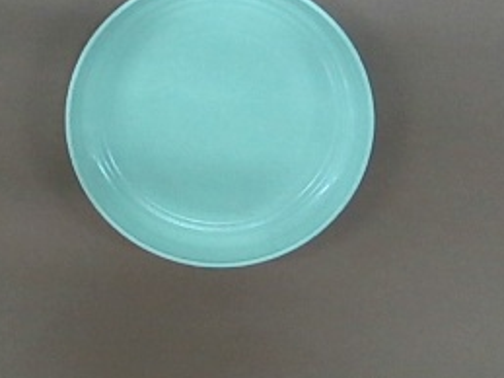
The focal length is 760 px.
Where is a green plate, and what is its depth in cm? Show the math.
Pixel: (218, 110)
Endpoints: (67, 119), (372, 119)
Apparent size = 372 - 67 = 305 px
Actual size ≈ 19.6 cm
Distance from the camera = focal length * actual size / apparent size = 760 * 19.6 / 305 = 48.8 cm
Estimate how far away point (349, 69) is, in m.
0.476
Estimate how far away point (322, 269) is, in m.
0.539
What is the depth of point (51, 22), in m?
0.496
